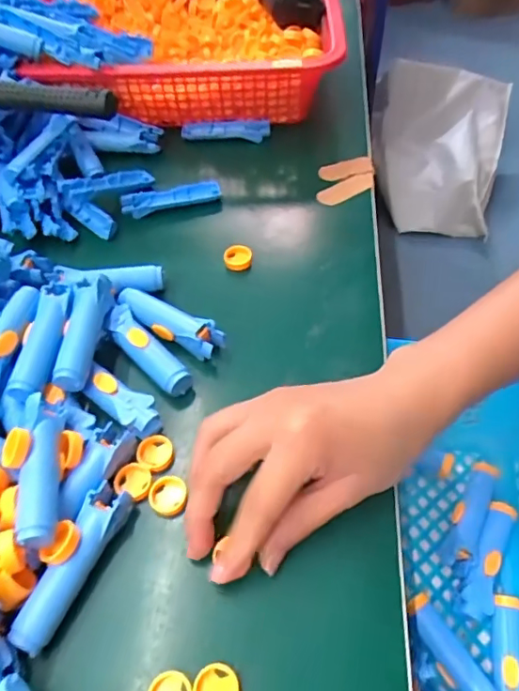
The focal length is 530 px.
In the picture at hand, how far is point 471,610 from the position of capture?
1.103 ft

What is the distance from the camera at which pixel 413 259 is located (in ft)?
4.995

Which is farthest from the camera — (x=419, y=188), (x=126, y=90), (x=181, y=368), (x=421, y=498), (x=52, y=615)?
(x=419, y=188)

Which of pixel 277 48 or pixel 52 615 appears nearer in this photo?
pixel 52 615

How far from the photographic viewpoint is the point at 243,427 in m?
0.253

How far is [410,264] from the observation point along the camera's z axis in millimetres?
1530

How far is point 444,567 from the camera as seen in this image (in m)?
0.362

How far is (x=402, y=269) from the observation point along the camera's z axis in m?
1.539

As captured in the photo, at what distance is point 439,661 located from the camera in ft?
1.041

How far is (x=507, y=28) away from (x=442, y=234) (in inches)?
47.08

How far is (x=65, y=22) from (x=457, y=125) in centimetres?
147.5

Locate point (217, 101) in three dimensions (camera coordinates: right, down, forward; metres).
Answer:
(-0.035, -0.207, 0.450)

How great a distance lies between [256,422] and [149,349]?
0.326ft

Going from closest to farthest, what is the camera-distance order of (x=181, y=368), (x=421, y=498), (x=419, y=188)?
(x=181, y=368) < (x=421, y=498) < (x=419, y=188)

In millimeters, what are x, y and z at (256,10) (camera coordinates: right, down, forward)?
(-3, -321, 510)

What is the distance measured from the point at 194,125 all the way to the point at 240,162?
0.167 ft

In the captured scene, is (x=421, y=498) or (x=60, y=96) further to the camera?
(x=421, y=498)

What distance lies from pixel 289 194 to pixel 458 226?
46.81 inches

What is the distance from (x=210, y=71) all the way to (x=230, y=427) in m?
0.295

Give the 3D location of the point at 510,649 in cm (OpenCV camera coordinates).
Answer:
(15.3, 18.6, 32.0)

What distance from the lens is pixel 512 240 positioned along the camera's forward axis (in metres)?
1.633

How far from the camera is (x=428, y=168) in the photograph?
155.2 cm

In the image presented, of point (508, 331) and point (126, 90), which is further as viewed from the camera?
point (126, 90)
